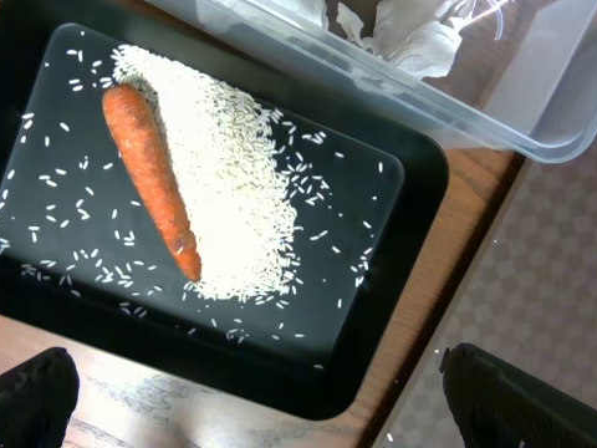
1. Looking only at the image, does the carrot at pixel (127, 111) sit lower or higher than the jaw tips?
higher
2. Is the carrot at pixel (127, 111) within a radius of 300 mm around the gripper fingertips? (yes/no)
yes
